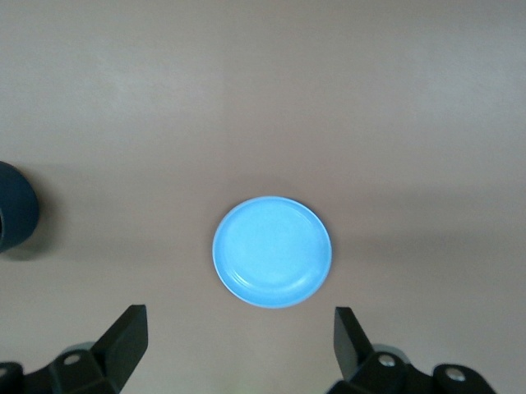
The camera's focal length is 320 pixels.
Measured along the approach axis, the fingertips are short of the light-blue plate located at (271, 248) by 37 cm.
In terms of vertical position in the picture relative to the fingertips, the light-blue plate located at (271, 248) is further up.
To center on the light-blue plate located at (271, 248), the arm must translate right.
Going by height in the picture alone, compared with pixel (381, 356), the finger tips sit higher.
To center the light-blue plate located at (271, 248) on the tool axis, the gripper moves 3 cm to the right and 7 cm down.
